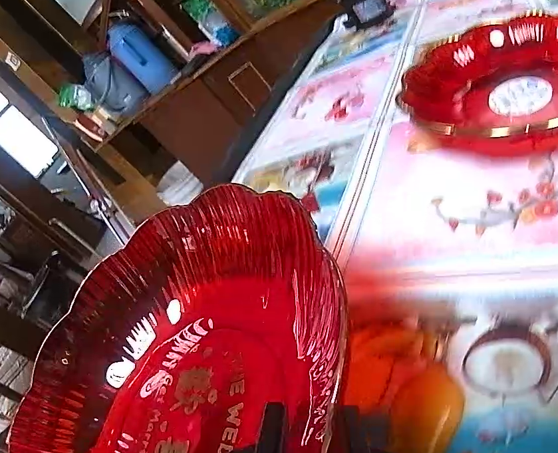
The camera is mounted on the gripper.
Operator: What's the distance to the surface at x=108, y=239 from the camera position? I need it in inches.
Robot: I'd say 131.5in.
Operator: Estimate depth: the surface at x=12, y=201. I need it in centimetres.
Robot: Approximately 304.4cm.
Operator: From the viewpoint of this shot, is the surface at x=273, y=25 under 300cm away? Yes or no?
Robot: Yes
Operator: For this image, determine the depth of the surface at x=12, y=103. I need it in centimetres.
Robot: Its depth is about 188.3cm.
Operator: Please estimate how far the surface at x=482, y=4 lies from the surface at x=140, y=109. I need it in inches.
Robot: Looks like 58.5in.
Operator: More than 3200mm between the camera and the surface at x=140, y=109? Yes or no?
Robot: No
